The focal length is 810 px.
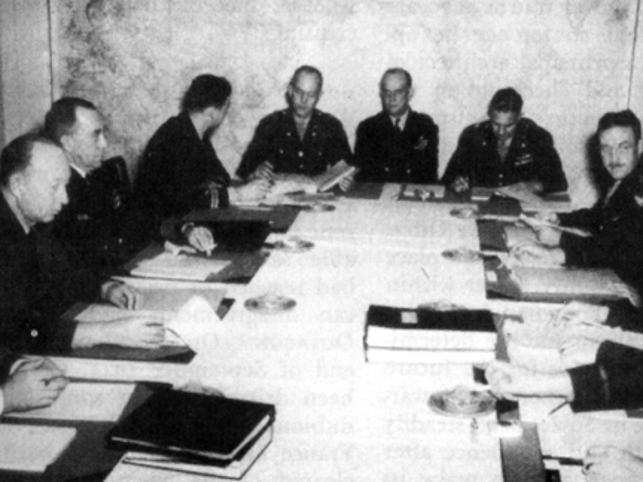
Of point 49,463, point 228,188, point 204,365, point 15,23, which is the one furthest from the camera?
point 15,23

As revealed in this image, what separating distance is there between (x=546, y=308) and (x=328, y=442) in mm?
993

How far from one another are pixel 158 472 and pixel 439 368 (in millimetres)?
698

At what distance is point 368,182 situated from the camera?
448 centimetres

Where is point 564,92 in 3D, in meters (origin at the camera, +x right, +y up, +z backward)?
(1.55, 0.94, -5.06)

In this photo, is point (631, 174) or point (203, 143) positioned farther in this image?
point (203, 143)

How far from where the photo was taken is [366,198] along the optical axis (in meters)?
3.82

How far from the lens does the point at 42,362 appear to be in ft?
5.56

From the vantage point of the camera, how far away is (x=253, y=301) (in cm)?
219

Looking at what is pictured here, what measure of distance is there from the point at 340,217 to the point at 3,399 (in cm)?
197

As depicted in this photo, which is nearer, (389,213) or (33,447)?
(33,447)

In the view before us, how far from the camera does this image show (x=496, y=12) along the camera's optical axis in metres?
5.01

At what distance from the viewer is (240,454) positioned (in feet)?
4.40

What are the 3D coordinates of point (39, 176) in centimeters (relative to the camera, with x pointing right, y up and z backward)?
(-76, 18, -222)

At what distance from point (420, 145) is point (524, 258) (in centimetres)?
215

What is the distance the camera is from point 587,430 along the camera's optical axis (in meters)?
1.53

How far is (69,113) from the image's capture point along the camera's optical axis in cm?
288

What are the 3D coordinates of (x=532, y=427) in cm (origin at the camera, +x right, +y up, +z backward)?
(40, -36, -153)

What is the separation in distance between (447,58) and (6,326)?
373 centimetres

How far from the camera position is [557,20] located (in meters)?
4.97

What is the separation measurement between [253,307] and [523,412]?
835mm

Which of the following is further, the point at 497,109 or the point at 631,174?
the point at 497,109

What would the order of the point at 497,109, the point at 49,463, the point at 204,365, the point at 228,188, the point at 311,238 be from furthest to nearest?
the point at 497,109, the point at 228,188, the point at 311,238, the point at 204,365, the point at 49,463
